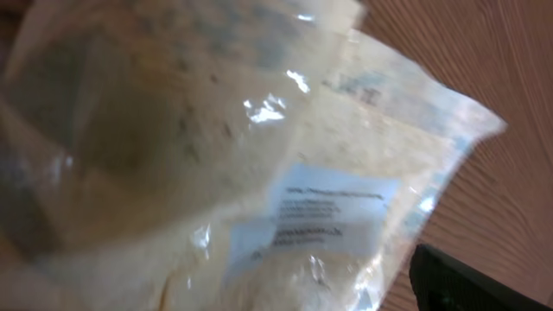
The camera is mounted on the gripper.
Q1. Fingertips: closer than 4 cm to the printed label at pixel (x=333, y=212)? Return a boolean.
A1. false

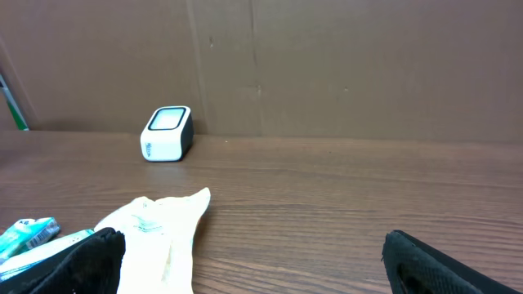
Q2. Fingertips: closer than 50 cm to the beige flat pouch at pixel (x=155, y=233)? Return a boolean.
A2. true

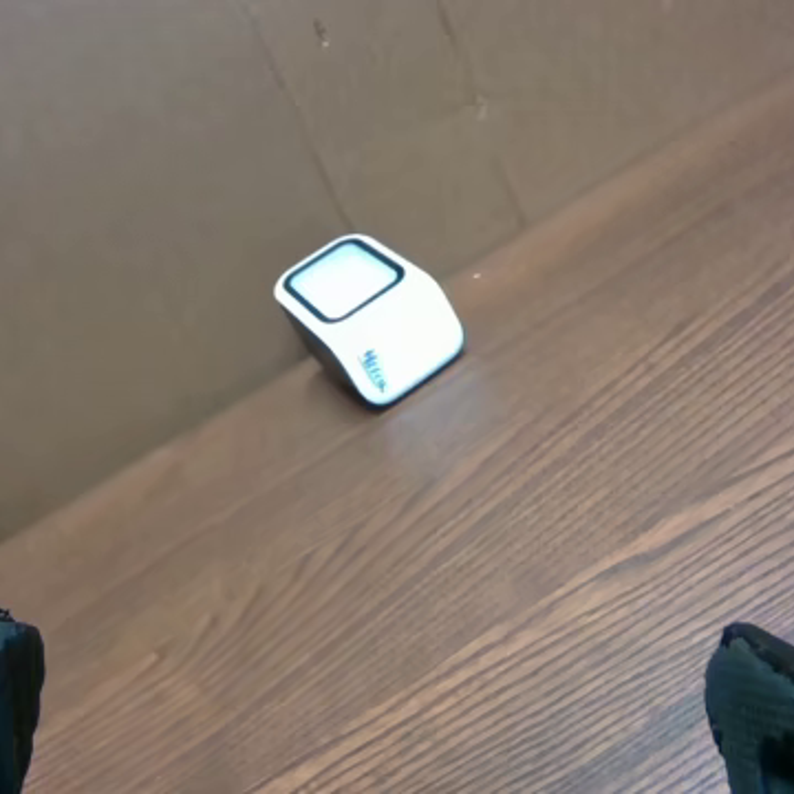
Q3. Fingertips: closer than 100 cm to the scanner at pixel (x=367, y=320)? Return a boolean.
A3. true

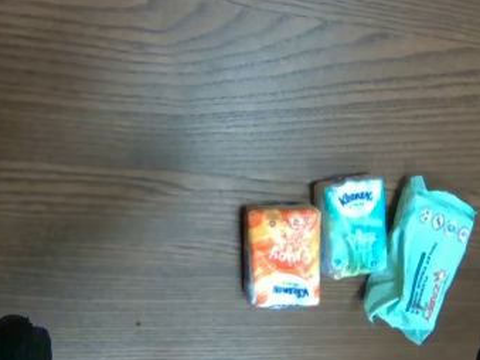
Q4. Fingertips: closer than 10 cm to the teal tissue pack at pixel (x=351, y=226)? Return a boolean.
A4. false

